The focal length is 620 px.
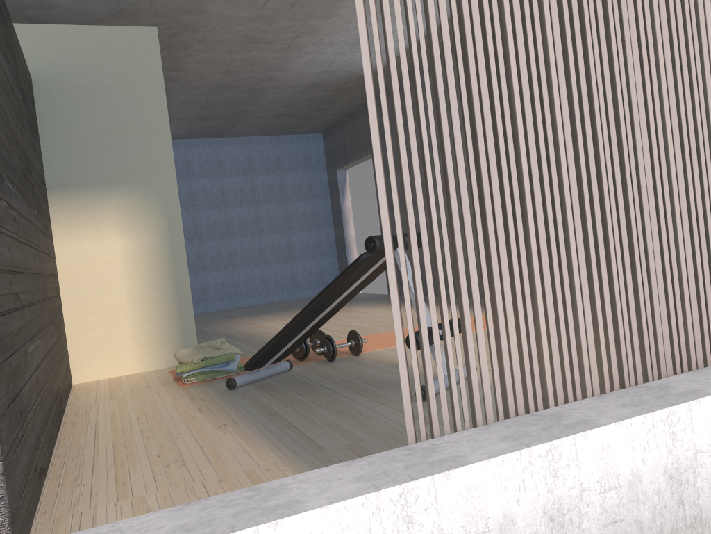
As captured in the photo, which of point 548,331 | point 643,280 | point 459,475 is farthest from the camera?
point 643,280

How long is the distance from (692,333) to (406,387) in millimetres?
881

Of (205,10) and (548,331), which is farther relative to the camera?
(205,10)

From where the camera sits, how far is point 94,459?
95.4 inches

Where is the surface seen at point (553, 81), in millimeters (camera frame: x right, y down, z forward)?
(489, -458, 1525)

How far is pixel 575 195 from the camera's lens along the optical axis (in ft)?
5.07

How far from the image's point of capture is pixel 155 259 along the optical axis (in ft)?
14.9

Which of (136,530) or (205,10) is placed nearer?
(136,530)

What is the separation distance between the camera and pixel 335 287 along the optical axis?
303 centimetres

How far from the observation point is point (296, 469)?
2.02 m

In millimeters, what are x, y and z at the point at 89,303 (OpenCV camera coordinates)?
(-1880, 258, 4359)

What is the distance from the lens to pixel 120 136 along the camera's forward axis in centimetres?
446

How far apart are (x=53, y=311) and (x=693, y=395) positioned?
3.26 metres

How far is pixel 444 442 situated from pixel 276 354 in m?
2.29

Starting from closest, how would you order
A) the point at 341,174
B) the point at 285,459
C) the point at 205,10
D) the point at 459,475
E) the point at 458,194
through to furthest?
the point at 459,475, the point at 285,459, the point at 205,10, the point at 458,194, the point at 341,174

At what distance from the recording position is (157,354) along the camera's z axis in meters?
4.52

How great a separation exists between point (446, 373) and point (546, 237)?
1441mm

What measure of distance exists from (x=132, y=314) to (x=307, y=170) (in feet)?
21.1

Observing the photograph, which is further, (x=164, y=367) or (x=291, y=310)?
(x=291, y=310)

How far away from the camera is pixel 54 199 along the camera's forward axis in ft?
14.1

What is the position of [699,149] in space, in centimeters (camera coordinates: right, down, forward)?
(96, -33, 172)

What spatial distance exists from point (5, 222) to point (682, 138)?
2.13 metres

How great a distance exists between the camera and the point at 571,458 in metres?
1.26
